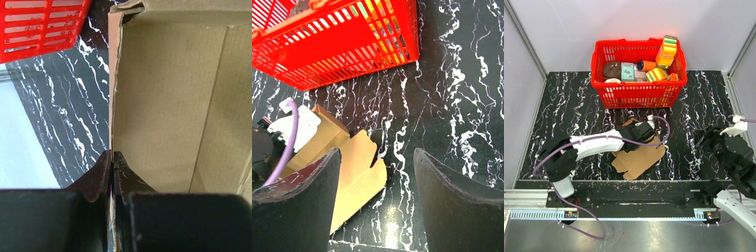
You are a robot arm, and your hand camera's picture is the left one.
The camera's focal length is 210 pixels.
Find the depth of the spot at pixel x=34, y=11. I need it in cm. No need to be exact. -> About 21 centimeters.
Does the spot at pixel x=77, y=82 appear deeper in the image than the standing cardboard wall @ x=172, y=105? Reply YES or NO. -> YES
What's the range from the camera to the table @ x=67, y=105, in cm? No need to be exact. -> Depth: 39 centimeters.
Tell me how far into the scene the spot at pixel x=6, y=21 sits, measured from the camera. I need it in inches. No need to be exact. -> About 8 inches.
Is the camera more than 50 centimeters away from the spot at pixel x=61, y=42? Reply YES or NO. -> NO
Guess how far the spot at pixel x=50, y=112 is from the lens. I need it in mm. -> The spot at pixel x=50, y=112 sits about 471 millimeters away.
